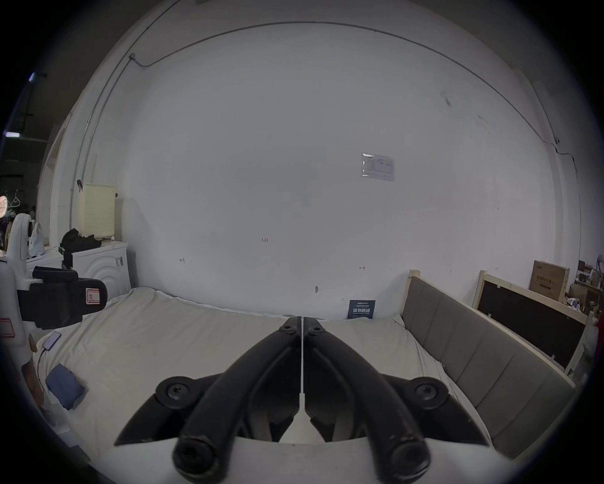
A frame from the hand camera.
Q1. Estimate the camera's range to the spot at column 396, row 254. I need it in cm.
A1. 104.5 cm.

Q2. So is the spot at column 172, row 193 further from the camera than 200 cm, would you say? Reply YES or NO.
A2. NO.

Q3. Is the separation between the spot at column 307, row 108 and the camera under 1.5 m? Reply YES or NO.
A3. YES.

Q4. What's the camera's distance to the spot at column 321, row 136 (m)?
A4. 0.990 m.

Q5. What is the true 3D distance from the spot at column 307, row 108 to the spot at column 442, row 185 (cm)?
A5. 107.3 cm.

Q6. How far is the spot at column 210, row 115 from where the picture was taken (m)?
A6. 0.979 m.

